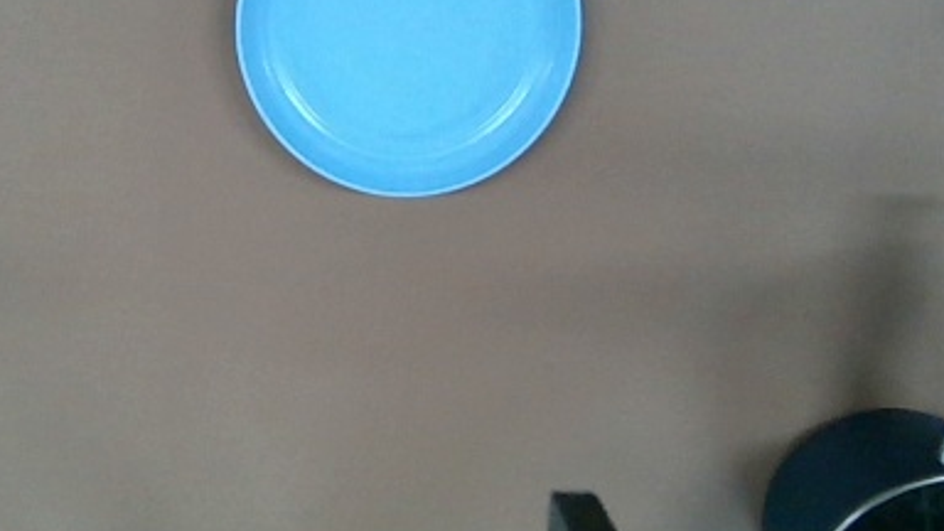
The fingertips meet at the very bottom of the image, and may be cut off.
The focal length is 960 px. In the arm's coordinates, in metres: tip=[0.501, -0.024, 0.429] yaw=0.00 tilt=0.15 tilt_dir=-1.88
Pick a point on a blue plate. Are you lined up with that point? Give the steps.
Blue plate: at (409, 6)
Spot straight below the gripper: (346, 92)
Offset right in the picture ≈ 0.037 m
Offset up in the picture ≈ 0.050 m
Picture right, in the arm's axes = (cos(yaw), sin(yaw)) = (cos(0.00), sin(0.00)) = (1.000, 0.000)
Picture up, in the arm's axes = (-sin(yaw), cos(yaw)) = (0.000, 1.000)
Move = offset right * picture right + offset up * picture up = 0.037 * (1.000, 0.000) + 0.050 * (0.000, 1.000) = (0.037, 0.050) m
New position = tip + move = (0.501, -0.024) + (0.037, 0.050) = (0.538, 0.026) m
Distance to move = sqrt(0.037^2 + 0.050^2) = 0.062 m
Lined up (within 0.02 m)? 0.062 >= 0.02, so no
